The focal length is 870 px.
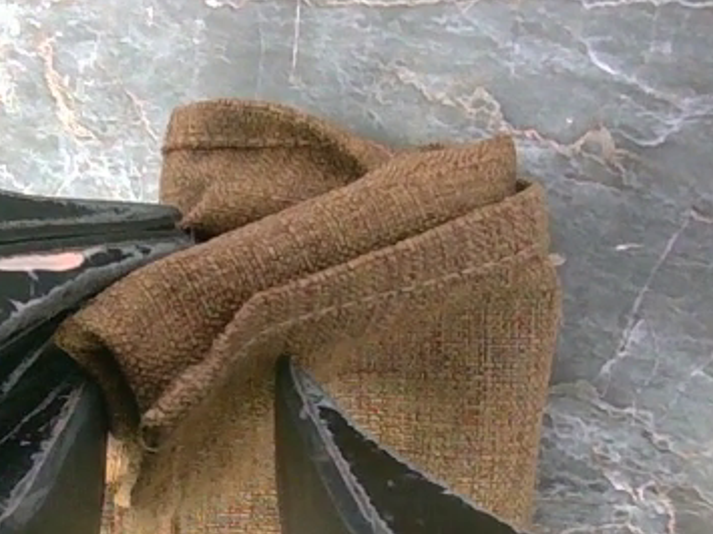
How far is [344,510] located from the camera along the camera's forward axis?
8.6 centimetres

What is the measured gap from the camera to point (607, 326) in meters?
0.17

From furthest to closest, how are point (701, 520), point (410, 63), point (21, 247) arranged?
point (410, 63) > point (701, 520) > point (21, 247)

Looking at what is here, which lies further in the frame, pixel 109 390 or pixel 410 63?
pixel 410 63

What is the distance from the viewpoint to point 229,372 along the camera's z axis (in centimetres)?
14.3

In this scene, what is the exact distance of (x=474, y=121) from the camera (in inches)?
7.10

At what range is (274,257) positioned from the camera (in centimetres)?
14.2

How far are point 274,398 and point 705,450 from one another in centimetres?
7.7

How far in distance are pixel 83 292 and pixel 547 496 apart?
9.8 cm

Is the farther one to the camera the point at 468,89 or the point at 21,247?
the point at 468,89

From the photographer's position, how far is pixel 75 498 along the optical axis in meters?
0.10

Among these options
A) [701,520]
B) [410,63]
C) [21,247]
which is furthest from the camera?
[410,63]

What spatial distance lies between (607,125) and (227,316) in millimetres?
82

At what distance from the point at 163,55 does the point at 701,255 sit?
4.82 inches

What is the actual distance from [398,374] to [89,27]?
0.12 meters

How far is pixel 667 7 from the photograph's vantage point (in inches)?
6.74

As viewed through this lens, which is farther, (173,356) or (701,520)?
(701,520)

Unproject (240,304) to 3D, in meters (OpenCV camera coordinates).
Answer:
(-0.019, 0.006, 0.139)

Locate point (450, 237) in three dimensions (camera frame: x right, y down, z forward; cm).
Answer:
(1.6, -0.5, 15.7)

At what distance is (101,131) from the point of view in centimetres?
20.8

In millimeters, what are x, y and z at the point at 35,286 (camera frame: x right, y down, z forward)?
(-45, 3, 116)

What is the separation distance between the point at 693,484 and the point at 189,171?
0.359 feet

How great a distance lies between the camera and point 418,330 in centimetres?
16.4
